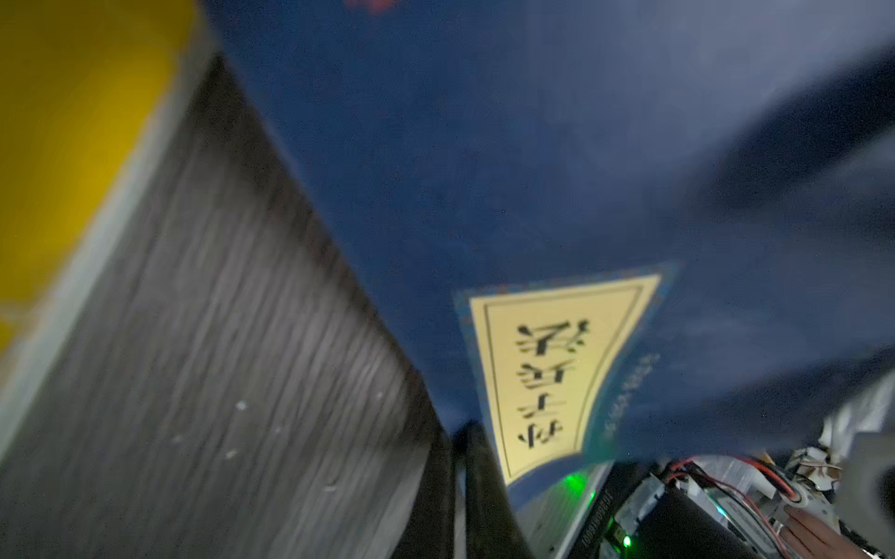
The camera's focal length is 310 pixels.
> Give the fingertip-relative position of the yellow label, gripper frame.
Approximately 0.9 inches to the right, 1.6 inches up and 0.1 inches back.
